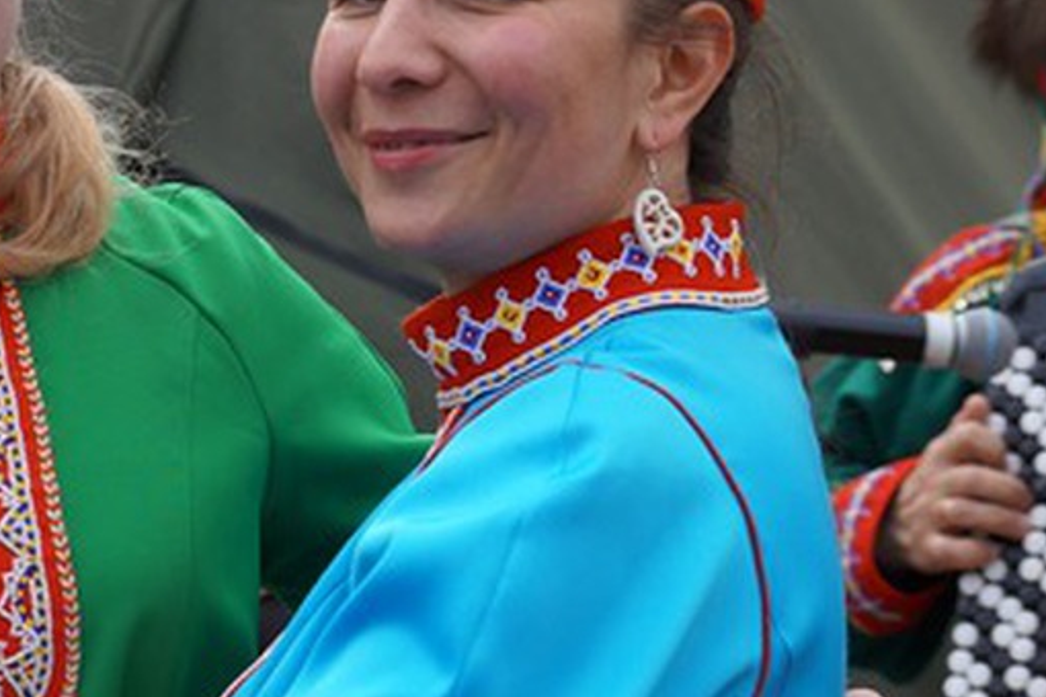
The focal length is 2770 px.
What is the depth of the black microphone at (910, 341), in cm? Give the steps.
Edge pixels: (786, 342), (1017, 342)
Physical size across the line of sight: about 21.7 cm
Size in pixels = 1017 - 786 = 231 px
Depth = focal length * physical size / size in pixels = 2770 * 21.7 / 231 = 260.2 cm
